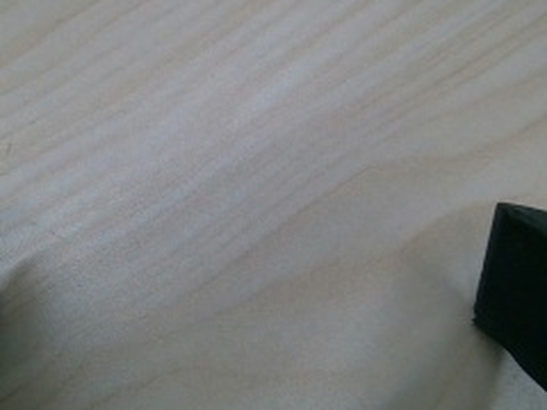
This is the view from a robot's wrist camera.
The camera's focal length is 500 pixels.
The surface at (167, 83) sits 0.12 m from the camera.
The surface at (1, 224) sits 0.10 m from the camera.
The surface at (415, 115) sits 0.12 m from the camera.
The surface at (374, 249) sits 0.11 m from the camera.
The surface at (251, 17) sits 0.13 m from the camera.
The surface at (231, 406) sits 0.09 m from the camera.
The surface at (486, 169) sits 0.12 m from the camera.
